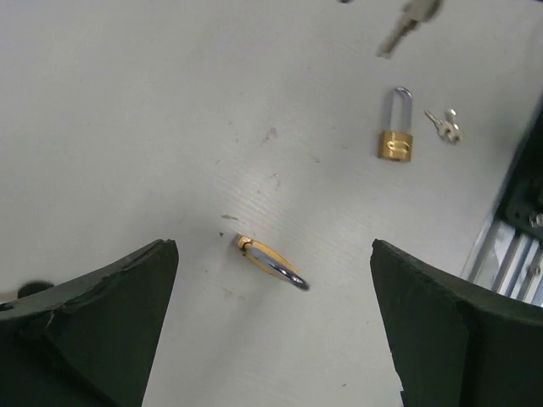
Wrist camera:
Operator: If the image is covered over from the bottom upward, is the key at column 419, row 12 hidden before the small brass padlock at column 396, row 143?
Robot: no
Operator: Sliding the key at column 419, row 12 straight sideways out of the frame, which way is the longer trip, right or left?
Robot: left
